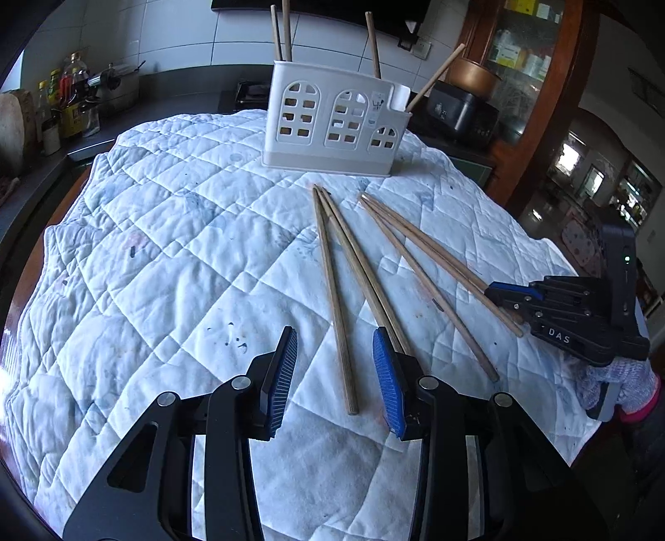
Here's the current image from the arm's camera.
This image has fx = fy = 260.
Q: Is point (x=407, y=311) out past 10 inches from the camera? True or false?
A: false
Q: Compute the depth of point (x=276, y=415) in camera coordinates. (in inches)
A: approximately 2.8 inches
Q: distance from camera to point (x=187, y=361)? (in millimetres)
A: approximately 130 millimetres
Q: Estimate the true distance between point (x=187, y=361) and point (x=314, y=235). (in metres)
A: approximately 0.154 metres
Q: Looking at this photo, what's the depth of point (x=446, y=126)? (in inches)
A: approximately 34.2 inches
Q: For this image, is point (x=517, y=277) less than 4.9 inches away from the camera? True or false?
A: false
